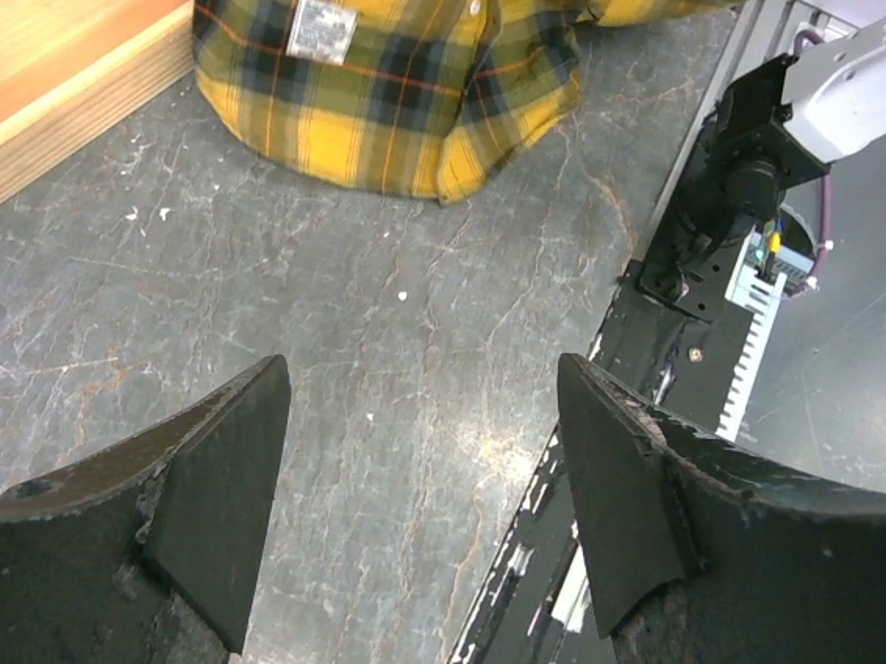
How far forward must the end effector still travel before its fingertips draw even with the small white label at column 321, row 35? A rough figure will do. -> ~0.35 meters
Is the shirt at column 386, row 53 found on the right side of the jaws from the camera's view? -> No
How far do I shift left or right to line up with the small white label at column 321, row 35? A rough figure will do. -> Left by 0.07 meters
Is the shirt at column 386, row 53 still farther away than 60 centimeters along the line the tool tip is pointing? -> No
